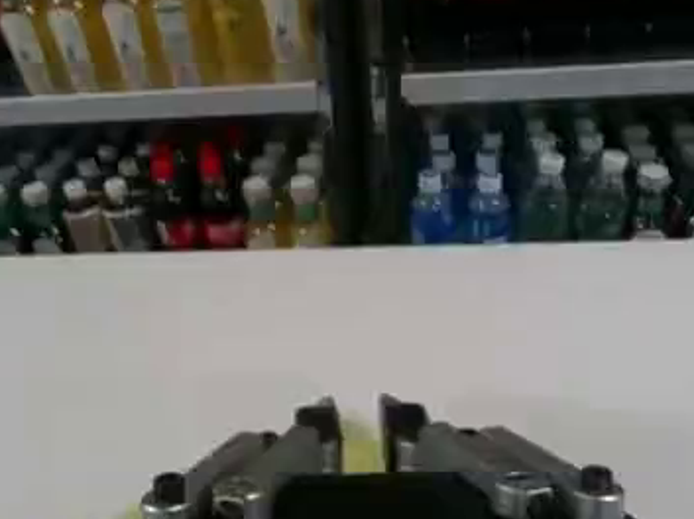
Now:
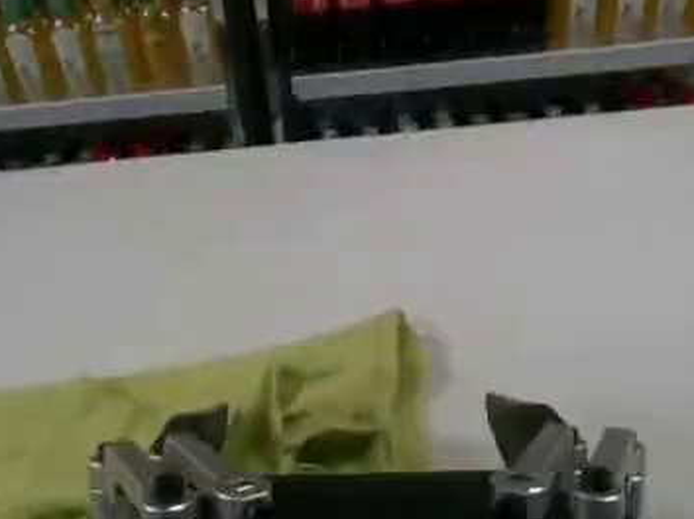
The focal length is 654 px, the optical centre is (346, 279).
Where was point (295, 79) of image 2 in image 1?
[406, 78]
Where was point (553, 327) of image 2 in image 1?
out of view
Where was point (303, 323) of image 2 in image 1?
out of view
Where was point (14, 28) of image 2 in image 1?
[58, 0]
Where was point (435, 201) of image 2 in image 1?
out of view
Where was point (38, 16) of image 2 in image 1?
out of view
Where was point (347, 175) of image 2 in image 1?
[535, 339]
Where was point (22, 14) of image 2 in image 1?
out of view
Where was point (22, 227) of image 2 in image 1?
out of view
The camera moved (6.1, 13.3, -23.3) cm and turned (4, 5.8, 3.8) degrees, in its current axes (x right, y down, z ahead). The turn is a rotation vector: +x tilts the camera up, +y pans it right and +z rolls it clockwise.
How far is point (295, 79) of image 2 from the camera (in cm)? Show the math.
In image 1: (406, 78)
Lens distortion: small
Without the rotation = (406, 78) rotated by (-4, -5.8, -3.8) degrees = (327, 126)
Shift in y = 126 − 79 = 47 px
Pixels from centre = 126 − 279 = -153 px
Depth = (focal length × move down − pixels from centre × move ahead) / shift = (654 × 13.3 − (-153) × (-23.3)) / 47 = (8698.2 − 3564.9) / 47 = 5133.3 / 47 = 109.2 cm
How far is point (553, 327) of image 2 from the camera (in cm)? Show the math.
In image 1: out of view, so can't triangulate
Depth by eye ≈ 35.3 cm
